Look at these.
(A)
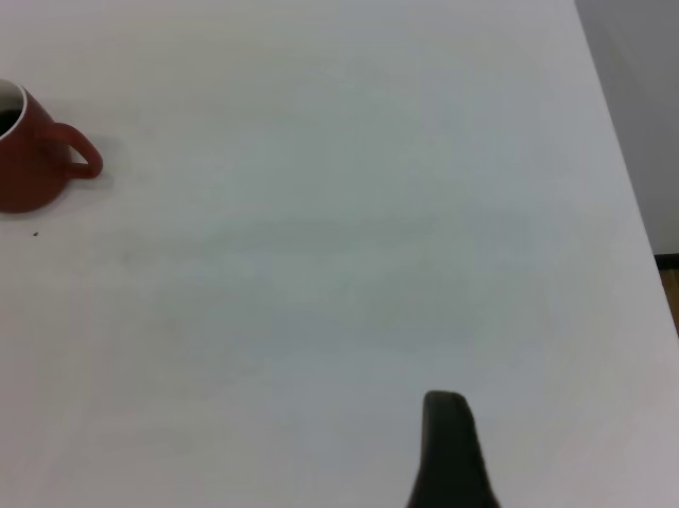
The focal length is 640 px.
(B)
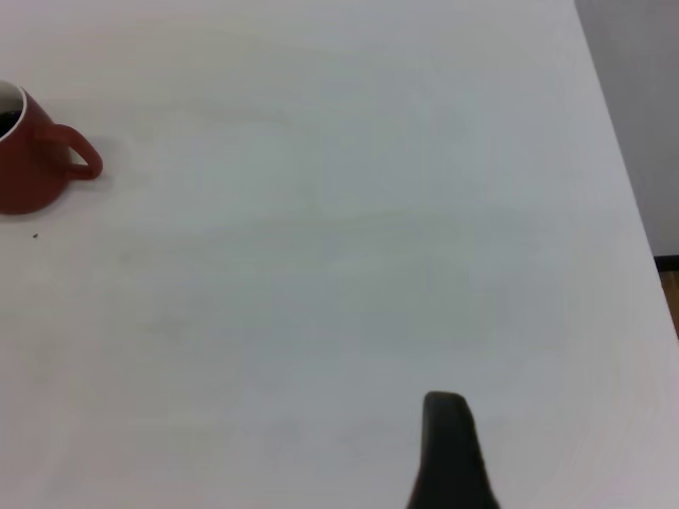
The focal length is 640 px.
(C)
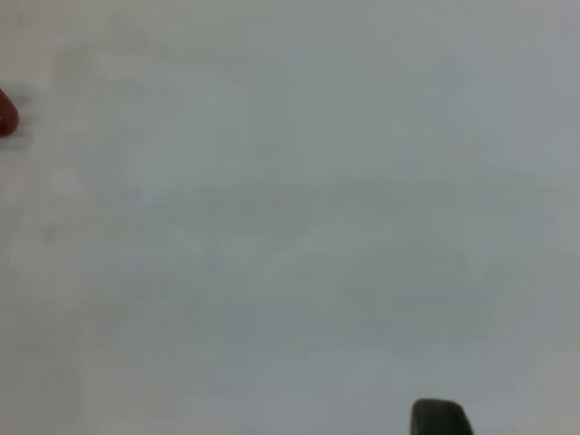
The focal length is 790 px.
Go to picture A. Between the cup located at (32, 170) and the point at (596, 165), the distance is 49.0 cm.
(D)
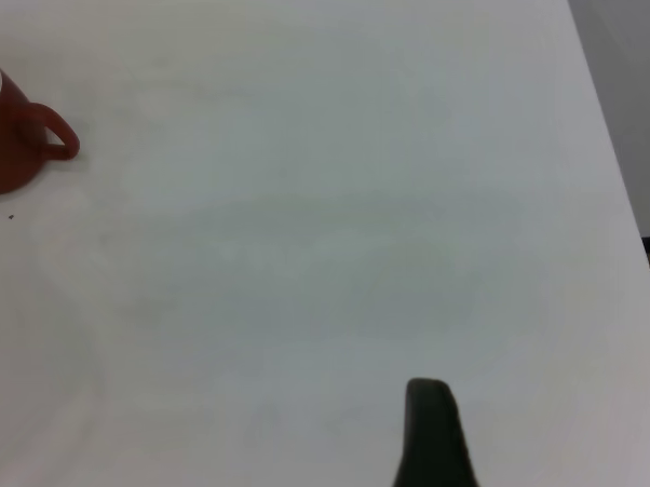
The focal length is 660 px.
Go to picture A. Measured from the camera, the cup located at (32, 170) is 53.5 cm away.
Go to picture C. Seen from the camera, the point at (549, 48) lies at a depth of 62.6 cm.
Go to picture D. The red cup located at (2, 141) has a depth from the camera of 52.0 cm.
